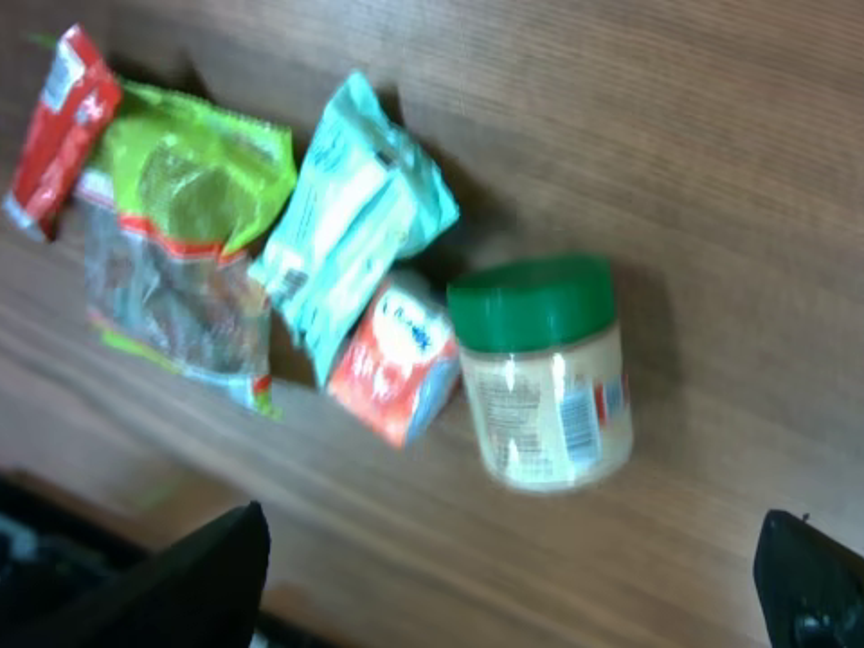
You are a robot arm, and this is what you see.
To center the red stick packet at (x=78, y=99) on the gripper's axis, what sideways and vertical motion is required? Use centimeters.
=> left: 19.7 cm; up: 5.4 cm
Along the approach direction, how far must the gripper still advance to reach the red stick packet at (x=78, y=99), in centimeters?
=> 20.6 cm
